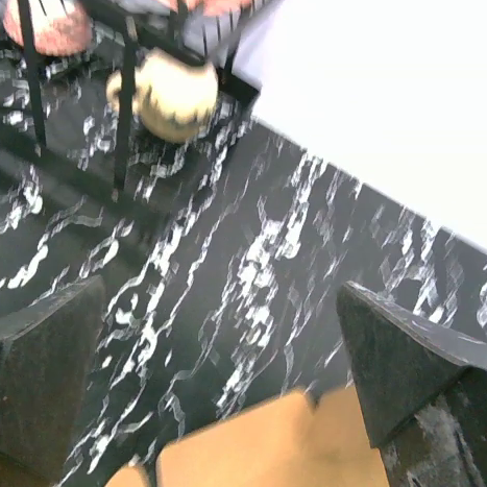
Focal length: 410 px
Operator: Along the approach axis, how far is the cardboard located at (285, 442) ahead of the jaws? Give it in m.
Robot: 0.025
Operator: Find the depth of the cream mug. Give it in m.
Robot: 0.481
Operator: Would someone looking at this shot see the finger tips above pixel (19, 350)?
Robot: yes
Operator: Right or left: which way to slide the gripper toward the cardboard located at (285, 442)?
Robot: right
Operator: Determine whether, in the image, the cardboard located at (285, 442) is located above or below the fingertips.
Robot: below
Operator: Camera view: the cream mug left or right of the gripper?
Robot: left
